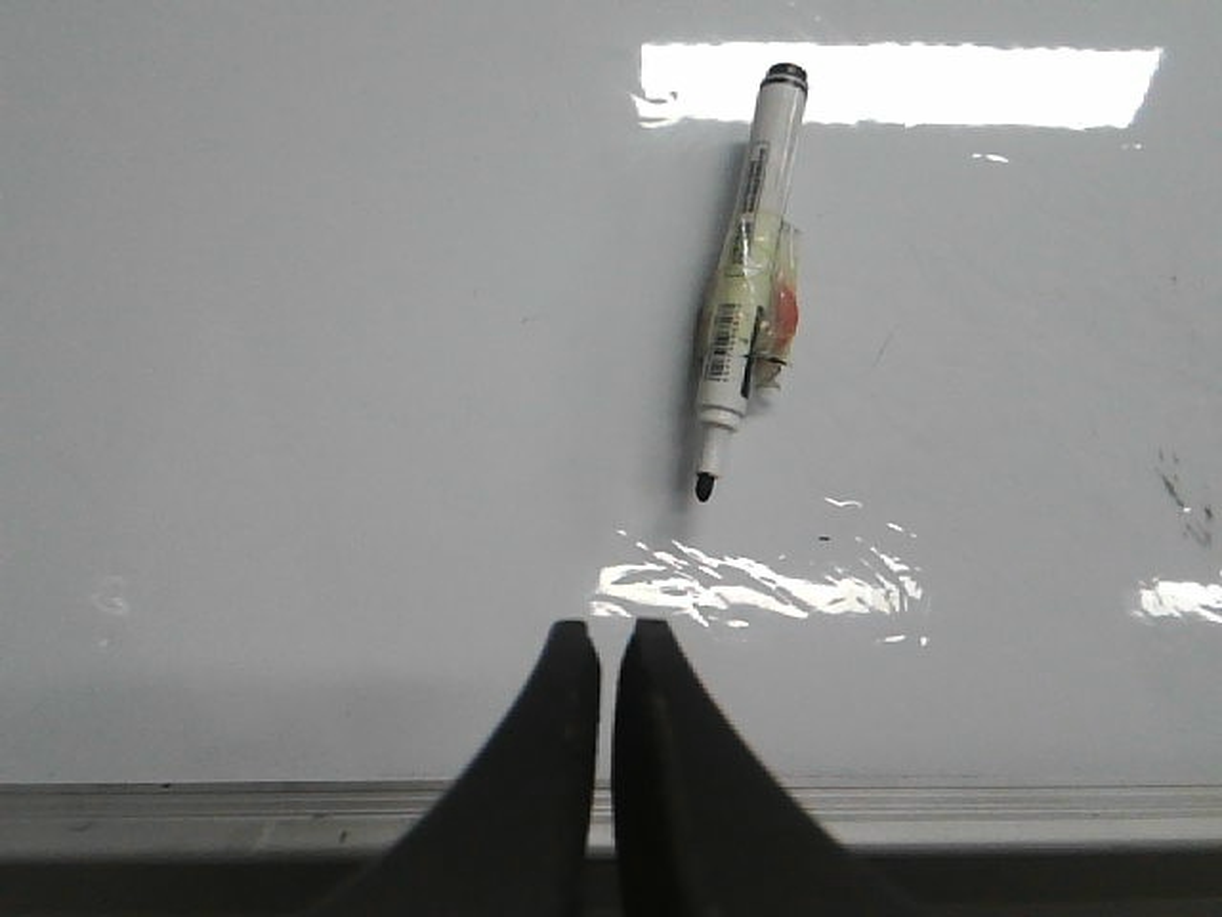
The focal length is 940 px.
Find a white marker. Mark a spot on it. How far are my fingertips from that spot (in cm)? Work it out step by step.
Where the fingertips would meet: pixel (608, 687), depth ≈ 11.6 cm
White marker: pixel (749, 268), depth ≈ 27.7 cm
Ahead = object depth - fingertip depth = 27.7 - 11.6 = 16.1 cm
Right of the fingertips ≈ 4.1 cm
Down from the fingertips ≈ -7.8 cm
Straight-line distance = √(ahead² + right² + down²) = √(16.1² + 4.1² + (-7.8)²) = 18.4 cm
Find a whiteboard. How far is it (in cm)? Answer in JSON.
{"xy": [308, 383], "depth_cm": 28.0}
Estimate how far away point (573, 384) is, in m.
0.287
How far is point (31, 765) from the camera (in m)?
0.250
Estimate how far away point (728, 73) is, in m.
0.315
